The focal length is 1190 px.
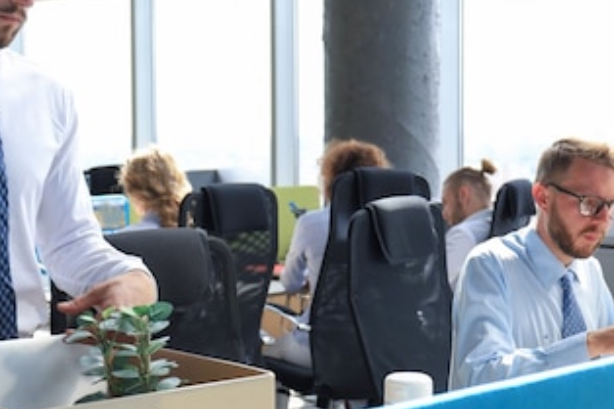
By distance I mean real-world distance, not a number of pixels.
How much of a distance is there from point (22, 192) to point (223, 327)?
1.99m

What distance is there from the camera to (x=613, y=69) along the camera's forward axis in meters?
6.96

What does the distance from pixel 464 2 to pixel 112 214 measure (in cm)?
310

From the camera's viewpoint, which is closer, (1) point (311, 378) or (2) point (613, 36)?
(1) point (311, 378)

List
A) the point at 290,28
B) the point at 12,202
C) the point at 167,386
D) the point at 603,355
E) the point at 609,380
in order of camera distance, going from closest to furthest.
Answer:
the point at 609,380 → the point at 167,386 → the point at 12,202 → the point at 603,355 → the point at 290,28

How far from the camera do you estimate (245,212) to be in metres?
4.89

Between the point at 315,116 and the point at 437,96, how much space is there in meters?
2.15

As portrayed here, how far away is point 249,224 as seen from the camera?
489cm

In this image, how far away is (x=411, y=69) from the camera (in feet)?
22.5

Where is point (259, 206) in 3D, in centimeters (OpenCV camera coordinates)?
(-20, 1, 495)

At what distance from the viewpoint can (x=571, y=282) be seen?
2.80m

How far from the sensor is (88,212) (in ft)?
6.70

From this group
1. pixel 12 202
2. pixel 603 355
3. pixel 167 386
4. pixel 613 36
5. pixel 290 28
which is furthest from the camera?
pixel 290 28

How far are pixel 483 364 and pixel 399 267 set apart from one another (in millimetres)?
1744

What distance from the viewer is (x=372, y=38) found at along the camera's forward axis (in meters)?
6.79

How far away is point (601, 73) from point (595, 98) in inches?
5.9

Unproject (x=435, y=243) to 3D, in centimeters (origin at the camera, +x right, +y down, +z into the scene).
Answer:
(46, 14, 432)

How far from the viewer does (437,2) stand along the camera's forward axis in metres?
6.97

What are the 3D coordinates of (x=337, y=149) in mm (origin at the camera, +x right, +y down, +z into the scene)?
(136, -249, 5470)

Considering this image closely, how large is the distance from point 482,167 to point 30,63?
3614 mm

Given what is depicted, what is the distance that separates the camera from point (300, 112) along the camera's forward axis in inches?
359

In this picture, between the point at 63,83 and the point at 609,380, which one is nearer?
the point at 609,380

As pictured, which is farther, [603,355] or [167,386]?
[603,355]
